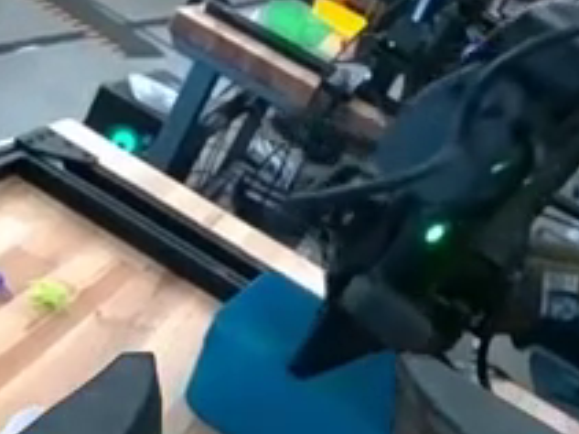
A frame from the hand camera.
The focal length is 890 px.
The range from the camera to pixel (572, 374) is 2.17 meters.
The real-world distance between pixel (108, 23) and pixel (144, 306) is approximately 4.21 meters.
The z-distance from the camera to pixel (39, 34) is 4.05 meters.
